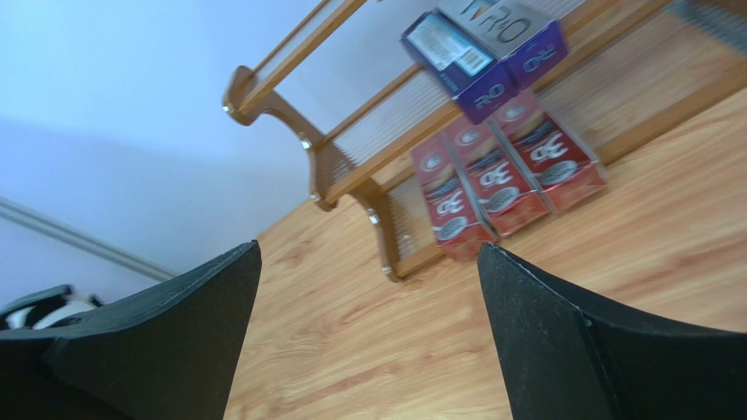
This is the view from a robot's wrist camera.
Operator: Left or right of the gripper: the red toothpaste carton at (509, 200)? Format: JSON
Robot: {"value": "right"}
